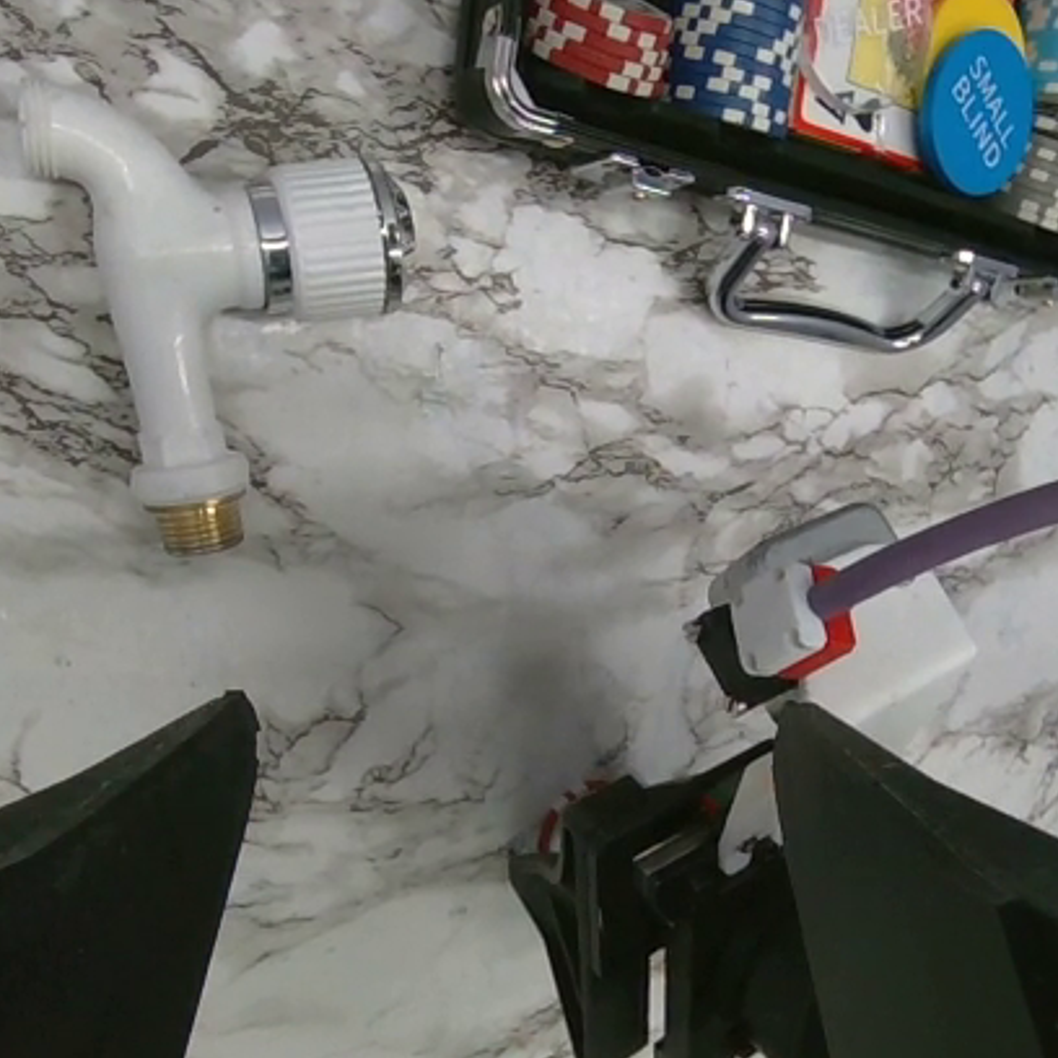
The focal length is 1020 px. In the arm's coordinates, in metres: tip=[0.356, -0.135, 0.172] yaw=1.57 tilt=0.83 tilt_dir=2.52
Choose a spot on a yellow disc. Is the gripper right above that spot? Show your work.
Yellow disc: pixel (973, 9)
Going straight down, the gripper lands at: (228, 554)
Offset right in the picture ≈ 0.238 m
Offset up in the picture ≈ 0.161 m
Picture right, in the arm's axes = (cos(yaw), sin(yaw)) = (cos(1.57), sin(1.57)) = (0.001, 1.000)
Picture up, in the arm's axes = (-sin(yaw), cos(yaw)) = (-1.000, 0.001)
Move = offset right × picture right + offset up × picture up = 0.238 × (0.001, 1.000) + 0.161 × (-1.000, 0.001) = (-0.161, 0.238) m
Goal = tip + move = (0.356, -0.135) + (-0.161, 0.238) = (0.195, 0.103) m
Distance to move = √((-0.161)² + 0.238²) = 0.287 m
Lined up (within 0.02 m)? 0.287 ≥ 0.02, so no
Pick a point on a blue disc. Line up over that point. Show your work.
Blue disc: pixel (978, 92)
Going straight down, the gripper lands at: (228, 554)
Offset right in the picture ≈ 0.237 m
Offset up in the picture ≈ 0.136 m
Picture right, in the arm's axes = (cos(yaw), sin(yaw)) = (cos(1.57), sin(1.57)) = (0.001, 1.000)
Picture up, in the arm's axes = (-sin(yaw), cos(yaw)) = (-1.000, 0.001)
Move = offset right × picture right + offset up × picture up = 0.237 × (0.001, 1.000) + 0.136 × (-1.000, 0.001) = (-0.136, 0.237) m
Goal = tip + move = (0.356, -0.135) + (-0.136, 0.237) = (0.220, 0.102) m
Distance to move = √((-0.136)² + 0.237²) = 0.273 m
Lined up before moving (within 0.02 m)? 0.273 ≥ 0.02, so no
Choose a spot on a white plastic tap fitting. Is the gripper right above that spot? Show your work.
White plastic tap fitting: pixel (309, 242)
Going straight down, the gripper lands at: (228, 554)
Offset right in the picture ≈ 0.015 m
Offset up in the picture ≈ 0.078 m
Picture right, in the arm's axes = (cos(yaw), sin(yaw)) = (cos(1.57), sin(1.57)) = (0.001, 1.000)
Picture up, in the arm's axes = (-sin(yaw), cos(yaw)) = (-1.000, 0.001)
Move = offset right × picture right + offset up × picture up = 0.015 × (0.001, 1.000) + 0.078 × (-1.000, 0.001) = (-0.078, 0.015) m
Goal = tip + move = (0.356, -0.135) + (-0.078, 0.015) = (0.278, -0.120) m
Distance to move = √((-0.078)² + 0.015²) = 0.079 m
Lined up (within 0.02 m)? 0.079 ≥ 0.02, so no
